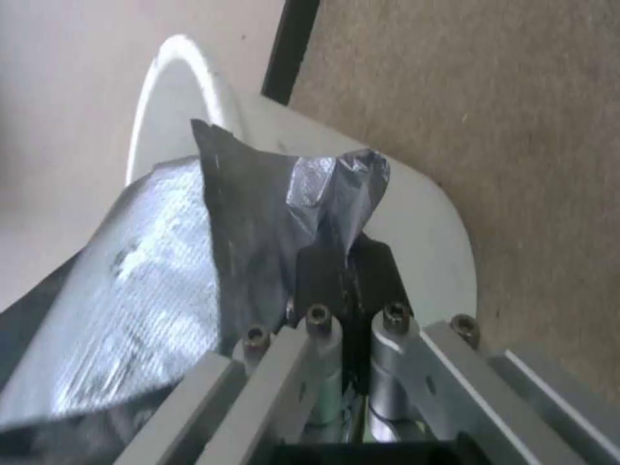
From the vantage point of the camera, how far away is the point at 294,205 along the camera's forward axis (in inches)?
5.49

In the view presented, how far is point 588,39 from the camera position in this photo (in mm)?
249

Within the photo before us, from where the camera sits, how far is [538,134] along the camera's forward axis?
0.270 meters

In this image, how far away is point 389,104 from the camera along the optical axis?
0.386m

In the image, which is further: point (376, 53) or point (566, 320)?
point (376, 53)

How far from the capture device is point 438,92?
340 mm

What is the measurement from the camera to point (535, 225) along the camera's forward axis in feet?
0.879

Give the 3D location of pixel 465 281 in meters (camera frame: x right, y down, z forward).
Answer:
(0.133, 0.032, 0.267)

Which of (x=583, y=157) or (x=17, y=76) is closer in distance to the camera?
(x=583, y=157)

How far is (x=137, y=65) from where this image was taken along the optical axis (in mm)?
424

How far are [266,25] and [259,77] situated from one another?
0.200ft

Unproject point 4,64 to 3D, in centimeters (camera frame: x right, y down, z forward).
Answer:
(-35.1, -14.4, 35.6)

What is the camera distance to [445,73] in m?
0.334

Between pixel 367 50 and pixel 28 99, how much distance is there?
1.404ft

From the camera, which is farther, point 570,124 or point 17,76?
point 17,76

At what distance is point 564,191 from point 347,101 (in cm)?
26.8

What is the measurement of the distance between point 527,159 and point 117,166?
0.524 m
